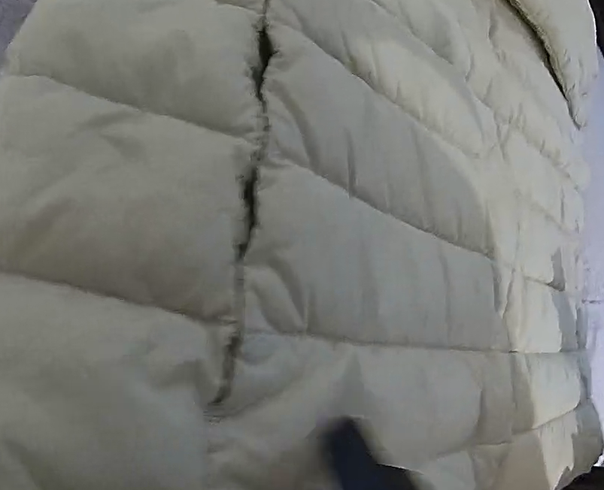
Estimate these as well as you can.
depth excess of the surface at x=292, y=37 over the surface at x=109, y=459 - 46 millimetres
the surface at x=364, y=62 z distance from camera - 148 millimetres
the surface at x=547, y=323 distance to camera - 261 millimetres
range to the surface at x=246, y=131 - 109 millimetres
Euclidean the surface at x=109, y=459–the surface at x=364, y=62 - 138 millimetres
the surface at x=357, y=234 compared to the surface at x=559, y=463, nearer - The surface at x=357, y=234
